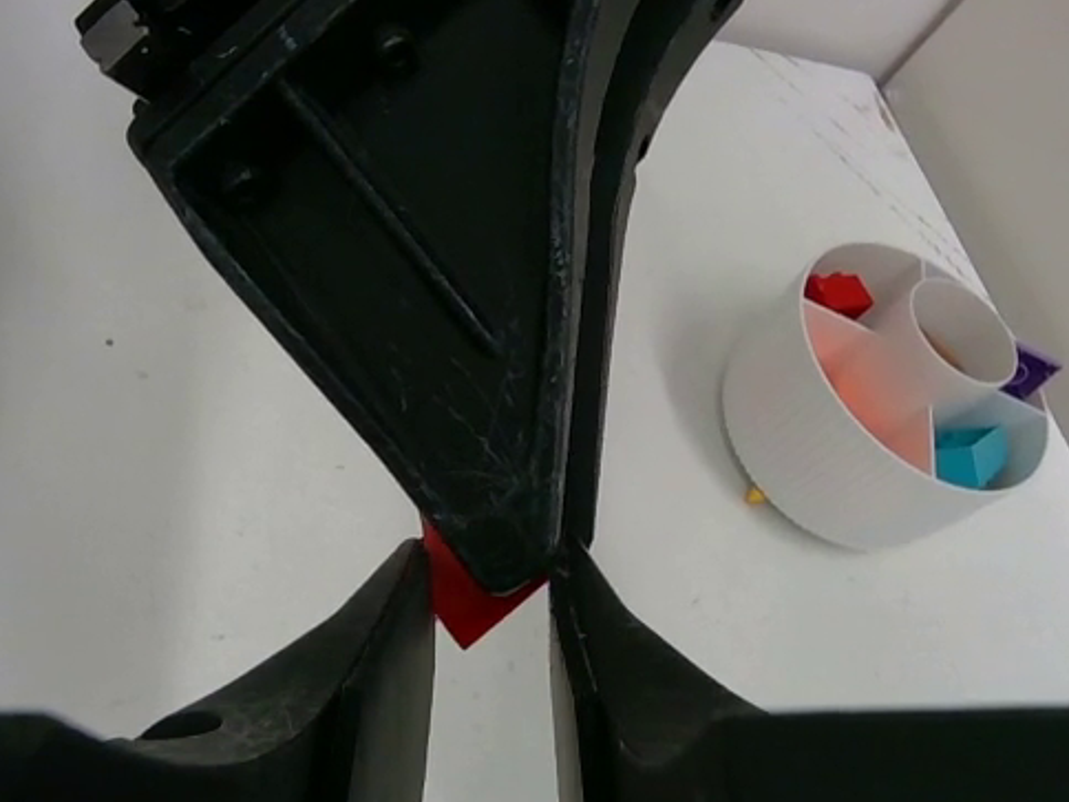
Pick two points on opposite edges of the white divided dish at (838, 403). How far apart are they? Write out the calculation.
Actual size ≈ 14.3 cm
Opposite edges: (753, 483), (999, 319)
Size in the image = √((999 - 753)² + (483 - 319)²) = 296 px
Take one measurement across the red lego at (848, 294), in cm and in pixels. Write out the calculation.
Actual size ≈ 3.5 cm
Opposite edges: (809, 277), (871, 305)
Size in the image = √((871 - 809)² + (305 - 277)²) = 68 px
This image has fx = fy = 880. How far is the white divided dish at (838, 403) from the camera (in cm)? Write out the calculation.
Depth = focal length × actual size / size in the image = 880 × 14.3 / 296 = 42.5 cm
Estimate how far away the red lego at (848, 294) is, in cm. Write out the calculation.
Depth = focal length × actual size / size in the image = 880 × 3.5 / 68 = 45.3 cm
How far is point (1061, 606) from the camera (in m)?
0.515
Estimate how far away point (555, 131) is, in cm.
11.8
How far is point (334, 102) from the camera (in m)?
0.125
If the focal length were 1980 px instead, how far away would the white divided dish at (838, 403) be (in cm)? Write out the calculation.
Depth = focal length × actual size / size in the image = 1980 × 14.3 / 296 = 95.7 cm
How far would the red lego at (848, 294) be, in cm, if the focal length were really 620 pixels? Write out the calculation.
Depth = focal length × actual size / size in the image = 620 × 3.5 / 68 = 31.9 cm
